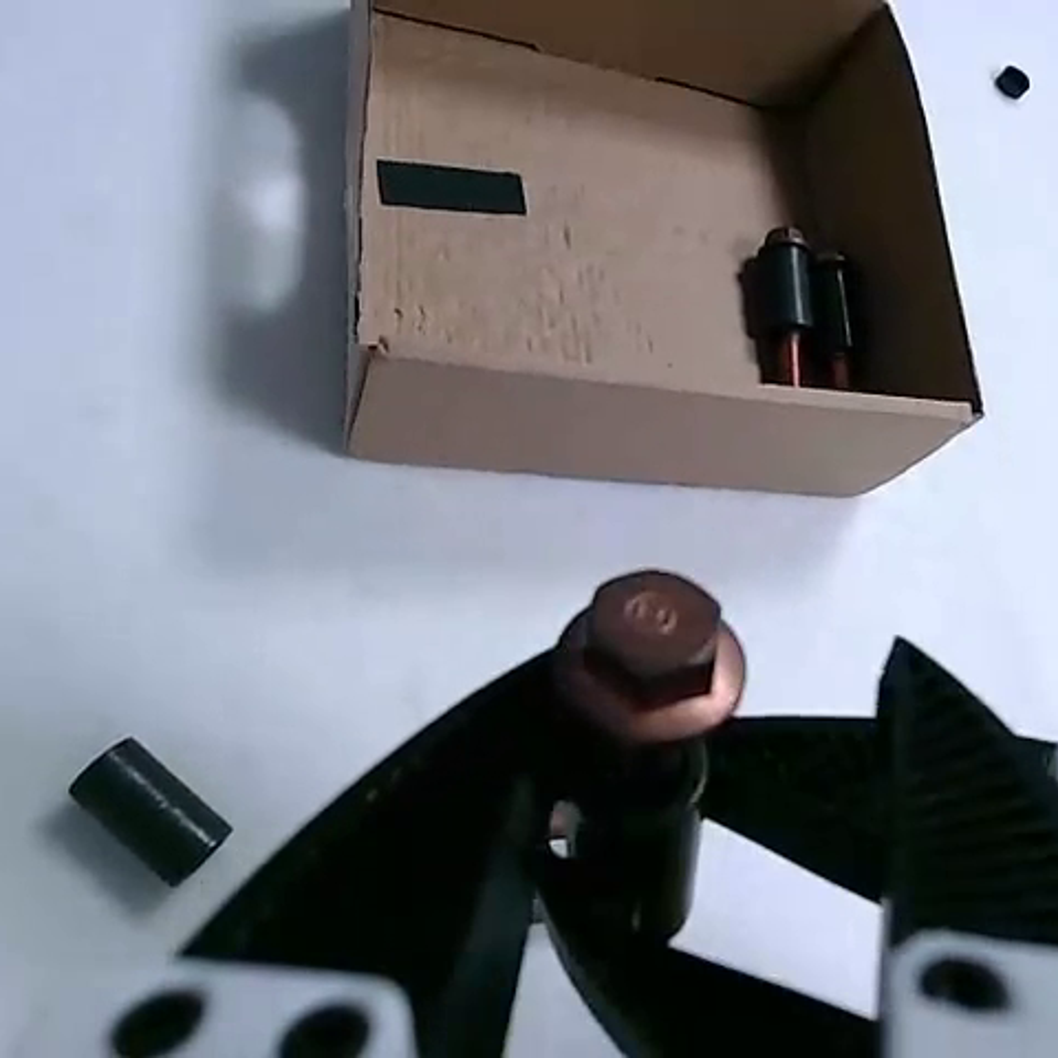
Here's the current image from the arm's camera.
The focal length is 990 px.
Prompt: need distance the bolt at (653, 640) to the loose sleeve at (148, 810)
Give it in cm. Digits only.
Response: 17.7

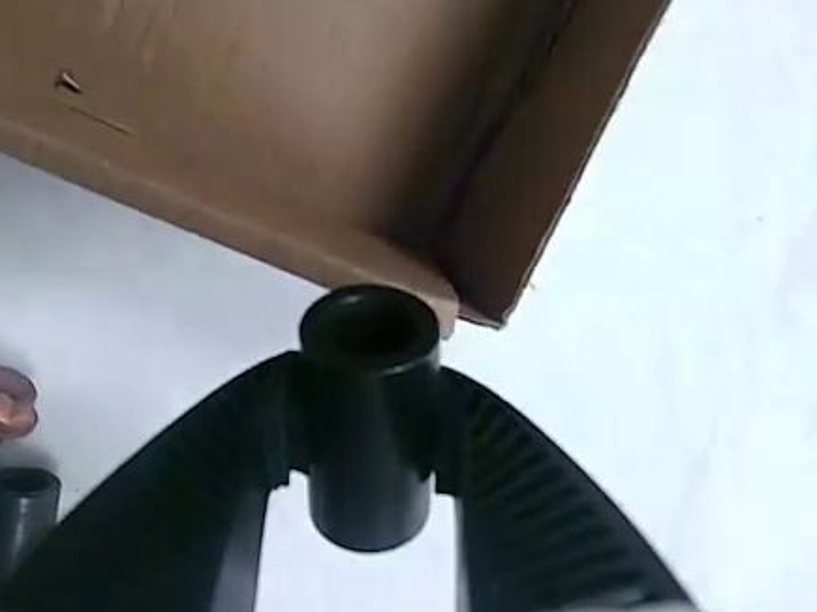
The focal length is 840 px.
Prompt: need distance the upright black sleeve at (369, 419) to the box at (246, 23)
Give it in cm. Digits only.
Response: 10.5

